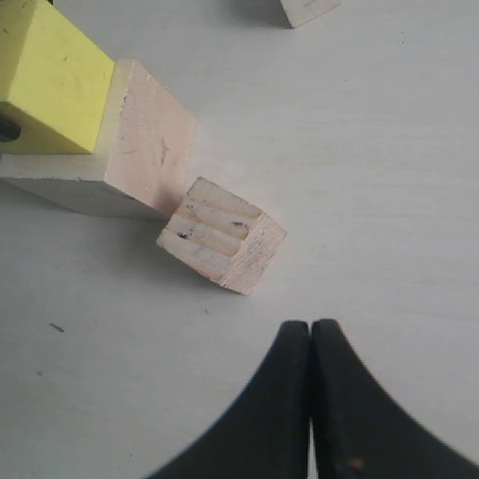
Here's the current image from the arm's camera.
Input: If a flashlight at the smallest pale cube at (227,239) were aimed straight at the big pale block at (131,179), which way across the photo would its beam point, right or left?
Output: left
Input: If I crop the image to keep only what lies left of the gripper, will the smallest pale cube at (227,239) still be in the crop?
Output: yes
Input: With x growing to the right, is centre_x minus the yellow cube at (49,77)'s x less than zero?
Output: no
Input: To stop the big pale block at (131,179) from being pushed sideways into the yellow cube at (49,77), which side of the big pale block at (131,179) should a stopper go on, right or left, as the camera sees it?
Output: left
